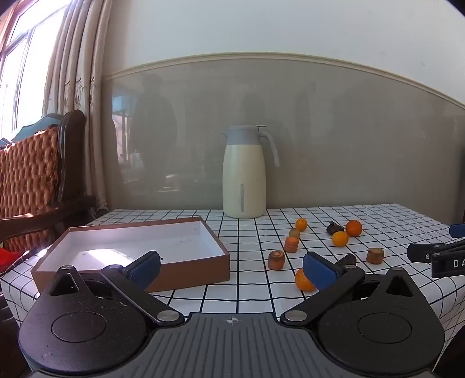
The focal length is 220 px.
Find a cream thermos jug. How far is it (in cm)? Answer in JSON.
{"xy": [244, 174], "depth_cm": 61.6}
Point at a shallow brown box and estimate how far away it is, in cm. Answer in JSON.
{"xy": [189, 269], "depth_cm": 30.4}
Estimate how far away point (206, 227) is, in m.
0.460
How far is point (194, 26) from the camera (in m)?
0.652
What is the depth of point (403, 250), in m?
0.359
